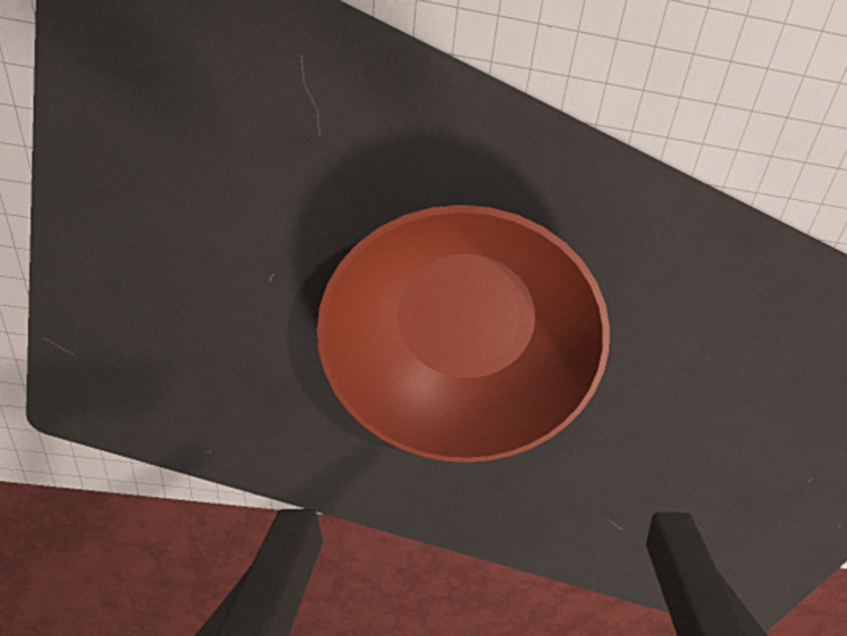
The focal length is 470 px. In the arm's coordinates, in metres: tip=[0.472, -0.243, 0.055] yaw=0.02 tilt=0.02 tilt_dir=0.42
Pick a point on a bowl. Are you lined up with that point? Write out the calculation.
Bowl: at (463, 333)
Going straight down, the gripper lands at: (482, 307)
Offset right in the picture: about -0.010 m
Offset up in the picture: about -0.015 m
Picture right, in the arm's axes = (cos(yaw), sin(yaw)) = (cos(0.02), sin(0.02)) = (1.000, 0.020)
Picture up, in the arm's axes = (-sin(yaw), cos(yaw)) = (-0.020, 1.000)
Move = offset right * picture right + offset up * picture up = -0.010 * (1.000, 0.020) + (-0.015) * (-0.020, 1.000) = (-0.010, -0.015) m
Target = tip + move = (0.472, -0.243) + (-0.010, -0.015) = (0.462, -0.258) m
Distance to move = sqrt((-0.010)^2 + (-0.015)^2) = 0.018 m
Lined up (within 0.02 m)? 0.018 < 0.02, so yes
